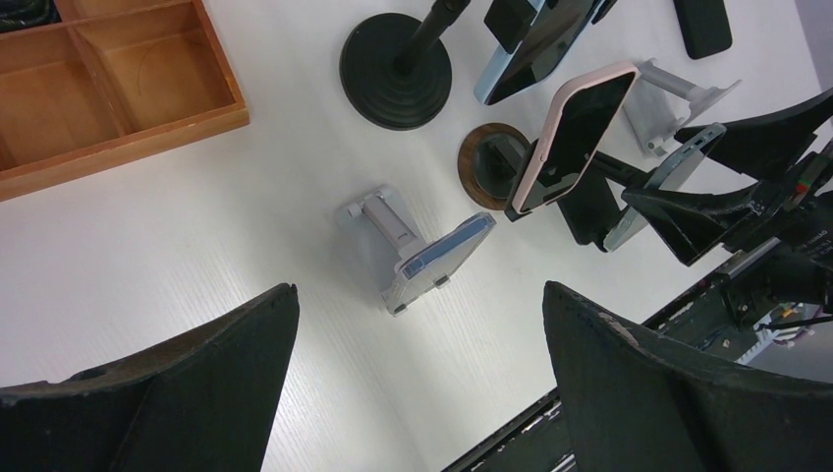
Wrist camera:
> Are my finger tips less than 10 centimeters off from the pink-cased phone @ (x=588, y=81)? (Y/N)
N.
